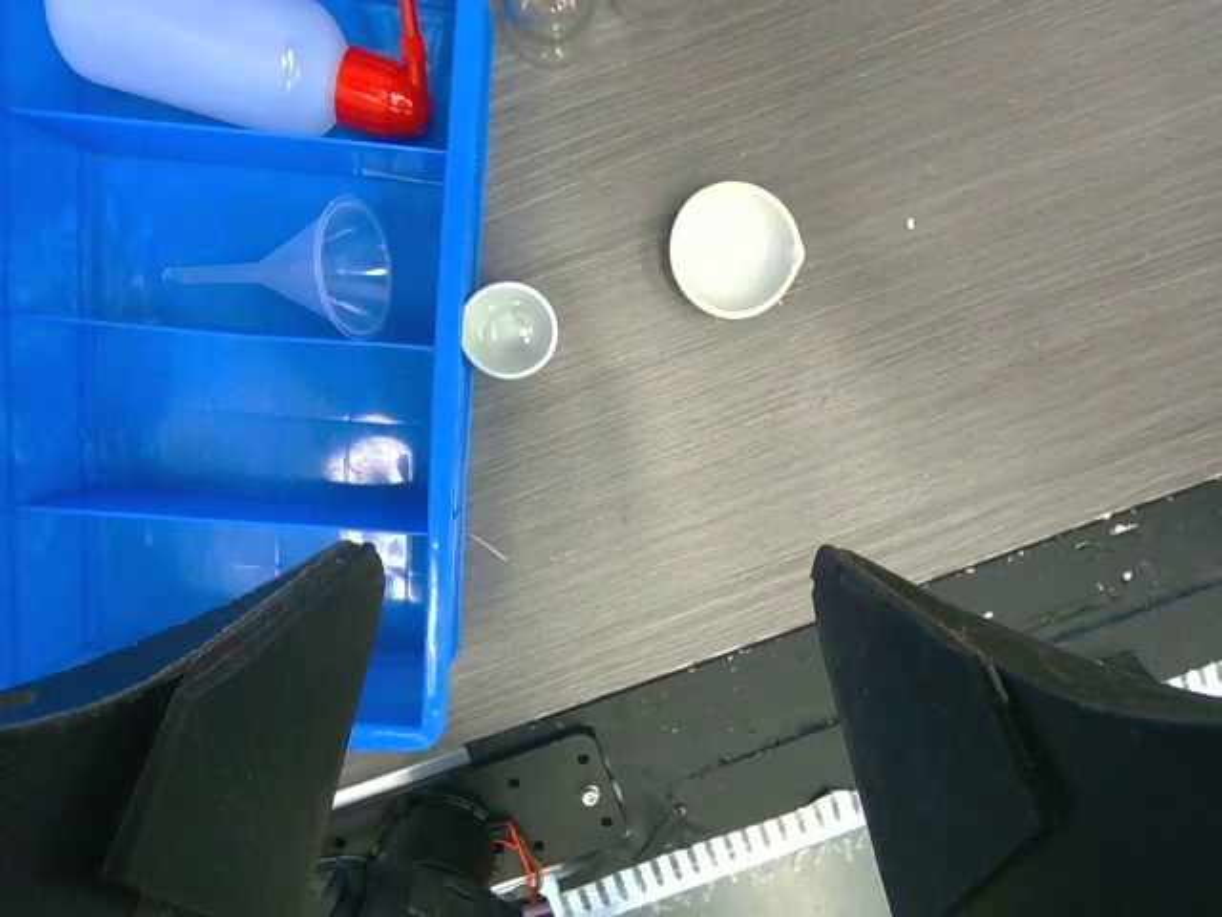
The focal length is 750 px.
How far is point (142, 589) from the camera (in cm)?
38.5
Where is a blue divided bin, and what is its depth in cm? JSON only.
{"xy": [201, 438], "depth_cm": 37.7}
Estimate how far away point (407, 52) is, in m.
0.321
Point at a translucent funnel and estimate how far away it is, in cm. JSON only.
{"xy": [340, 268], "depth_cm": 35.1}
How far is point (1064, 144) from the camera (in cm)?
39.3
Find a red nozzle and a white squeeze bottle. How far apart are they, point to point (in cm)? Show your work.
Red nozzle: pixel (379, 90), depth ≈ 32.3 cm
White squeeze bottle: pixel (270, 65), depth ≈ 31.1 cm
Gap across the image ≈ 4.3 cm
Depth gap = 32.3 − 31.1 = 1.2 cm
Distance = √(gap across the image² + depth gap²) = √(4.3² + 1.2²) = 4.5 cm
